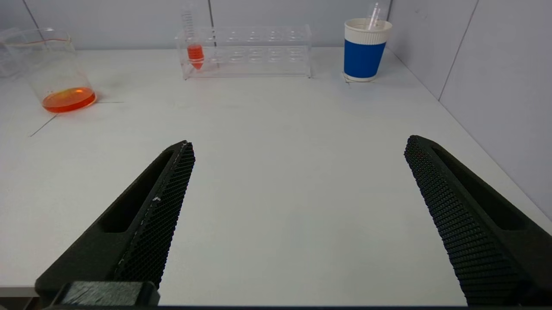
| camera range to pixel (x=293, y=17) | 62.9cm. |
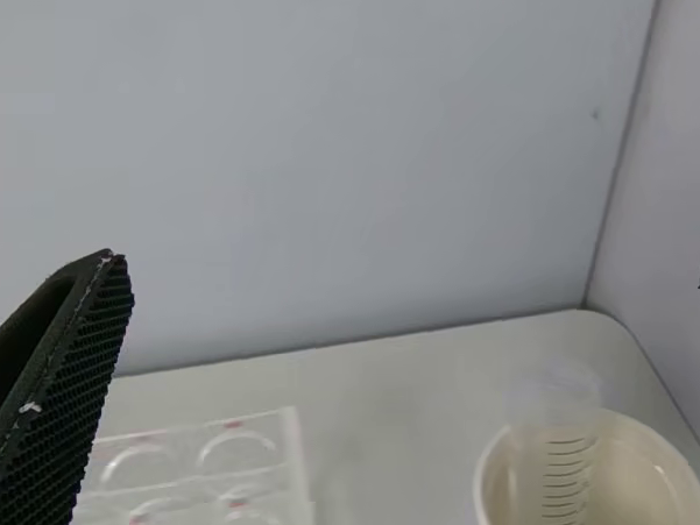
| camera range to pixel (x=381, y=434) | 38.4cm. |
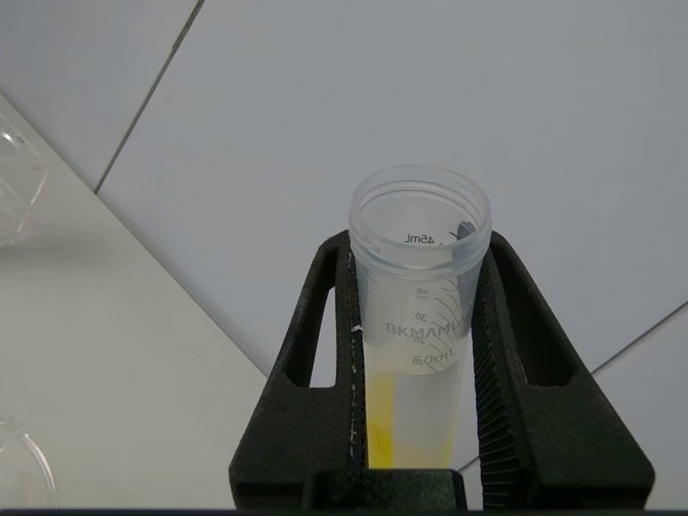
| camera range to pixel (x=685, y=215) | 27.3cm. |
